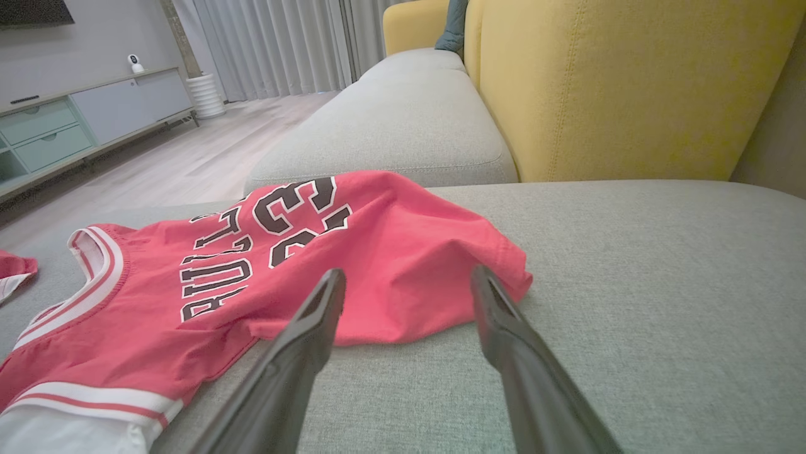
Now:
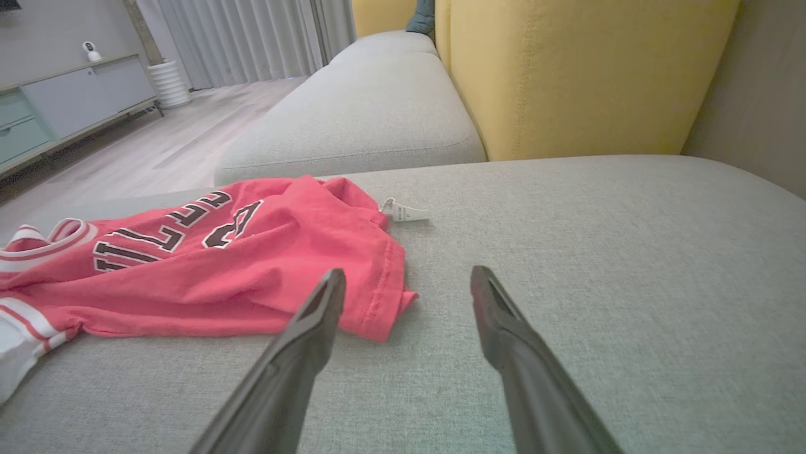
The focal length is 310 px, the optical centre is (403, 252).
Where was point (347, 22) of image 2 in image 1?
[378, 40]
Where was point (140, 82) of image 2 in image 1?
[179, 93]
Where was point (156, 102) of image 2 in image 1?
[192, 112]
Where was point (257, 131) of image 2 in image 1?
[288, 144]
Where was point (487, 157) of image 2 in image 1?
[520, 178]
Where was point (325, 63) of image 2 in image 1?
[354, 79]
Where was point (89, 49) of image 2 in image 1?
[133, 61]
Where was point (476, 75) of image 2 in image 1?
[510, 93]
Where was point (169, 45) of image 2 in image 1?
[207, 59]
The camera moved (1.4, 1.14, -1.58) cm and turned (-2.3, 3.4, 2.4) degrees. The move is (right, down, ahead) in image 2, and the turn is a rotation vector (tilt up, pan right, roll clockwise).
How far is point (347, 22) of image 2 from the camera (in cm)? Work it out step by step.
Match in image 1: (378, 40)
Lens distortion: small
Without the rotation = (378, 40) rotated by (2.3, -3.4, -2.4) degrees = (349, 21)
Shift in x = 349 - 347 = 2 px, too small to triangulate
Depth: about 306.9 cm
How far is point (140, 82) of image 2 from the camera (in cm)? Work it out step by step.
Match in image 1: (179, 93)
Lens distortion: too large to triangulate
Depth: about 238.0 cm
